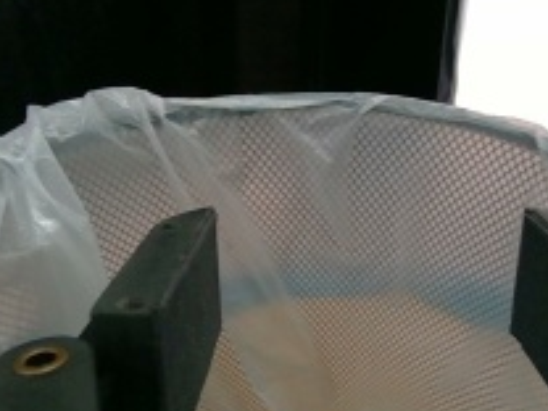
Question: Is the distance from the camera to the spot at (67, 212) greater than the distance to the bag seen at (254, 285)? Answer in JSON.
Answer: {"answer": false}

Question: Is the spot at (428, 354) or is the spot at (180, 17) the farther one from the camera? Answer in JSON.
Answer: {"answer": "spot at (180, 17)"}

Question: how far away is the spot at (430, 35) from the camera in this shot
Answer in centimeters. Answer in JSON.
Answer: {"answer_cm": 153.9}

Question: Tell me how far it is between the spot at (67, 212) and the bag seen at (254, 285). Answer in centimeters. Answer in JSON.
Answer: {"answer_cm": 10.8}

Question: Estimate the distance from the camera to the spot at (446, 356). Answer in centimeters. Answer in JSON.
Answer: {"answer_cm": 27.1}

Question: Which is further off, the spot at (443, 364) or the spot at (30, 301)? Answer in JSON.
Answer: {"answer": "spot at (443, 364)"}

